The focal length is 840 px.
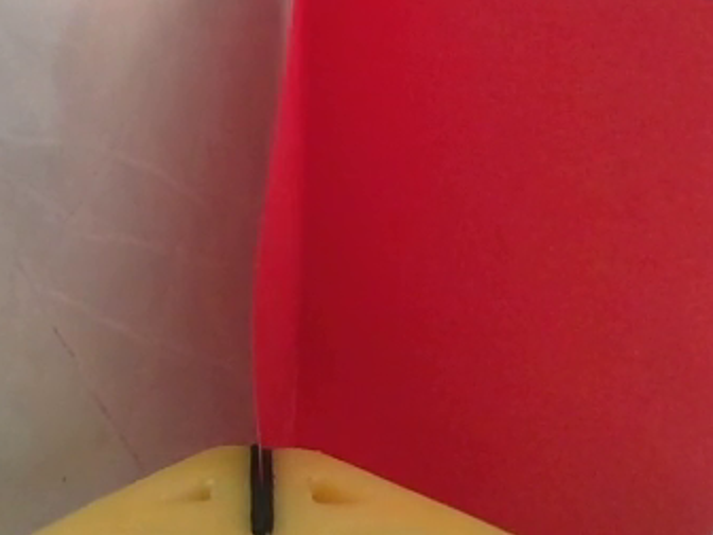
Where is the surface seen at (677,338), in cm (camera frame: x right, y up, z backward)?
(3.8, -0.8, -10.4)

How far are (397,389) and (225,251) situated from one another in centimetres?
3.0

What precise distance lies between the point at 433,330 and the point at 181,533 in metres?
0.050

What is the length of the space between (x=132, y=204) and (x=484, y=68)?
0.045 meters

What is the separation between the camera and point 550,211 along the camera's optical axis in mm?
104

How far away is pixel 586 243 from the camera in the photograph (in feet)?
0.340

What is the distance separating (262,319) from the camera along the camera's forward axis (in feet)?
0.372

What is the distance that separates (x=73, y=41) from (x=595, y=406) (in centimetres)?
7.7

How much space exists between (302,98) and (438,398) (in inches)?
1.73

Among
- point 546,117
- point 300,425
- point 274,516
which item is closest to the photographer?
point 274,516

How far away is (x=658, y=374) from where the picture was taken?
10.6 centimetres

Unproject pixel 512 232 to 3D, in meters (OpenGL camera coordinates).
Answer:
(0.019, 0.005, -0.106)

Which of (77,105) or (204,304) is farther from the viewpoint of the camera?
(204,304)

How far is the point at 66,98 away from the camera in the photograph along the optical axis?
8.6cm

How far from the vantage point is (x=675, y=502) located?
0.111 metres

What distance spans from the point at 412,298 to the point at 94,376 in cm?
4.2

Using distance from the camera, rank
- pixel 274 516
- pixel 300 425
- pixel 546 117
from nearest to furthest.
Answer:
pixel 274 516 → pixel 546 117 → pixel 300 425

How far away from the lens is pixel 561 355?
0.109 m

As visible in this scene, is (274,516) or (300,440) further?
(300,440)

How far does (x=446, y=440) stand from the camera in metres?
0.118

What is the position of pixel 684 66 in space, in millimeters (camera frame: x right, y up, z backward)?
(36, 22, -94)

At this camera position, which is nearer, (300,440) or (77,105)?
(77,105)

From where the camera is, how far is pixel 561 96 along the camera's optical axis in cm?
9.9
